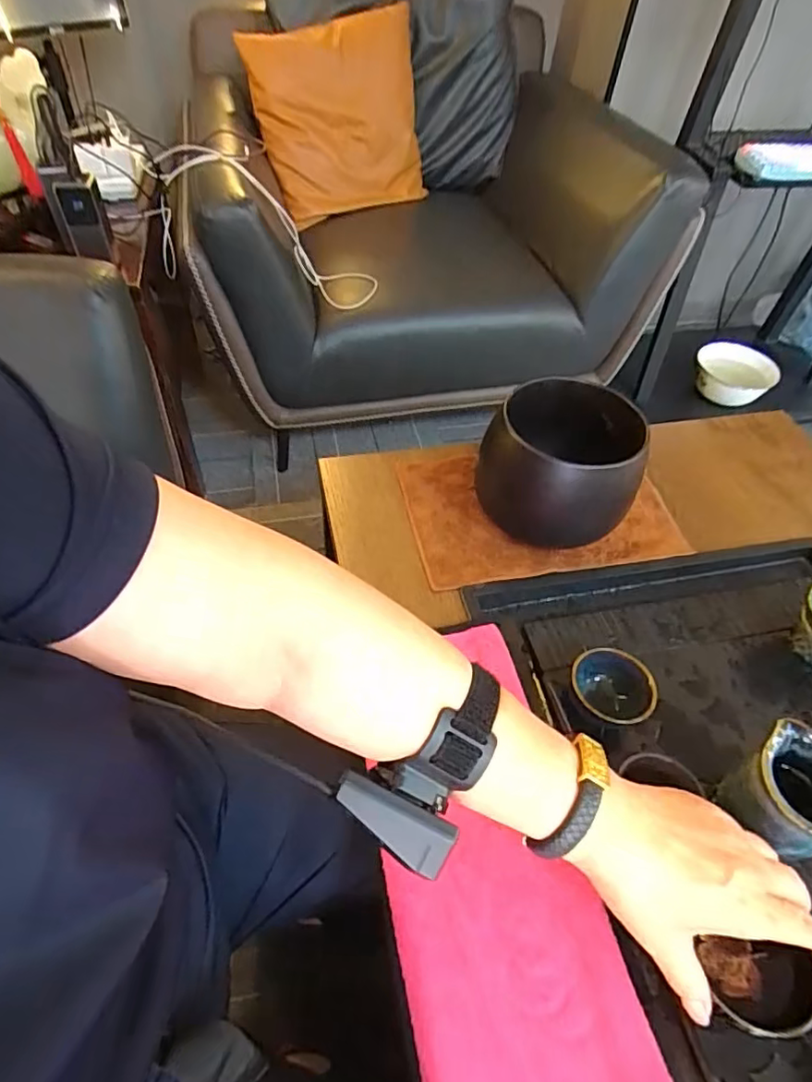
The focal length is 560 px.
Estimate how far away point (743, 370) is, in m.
1.42
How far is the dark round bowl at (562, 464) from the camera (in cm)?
54.1
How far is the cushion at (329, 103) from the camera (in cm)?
121.5
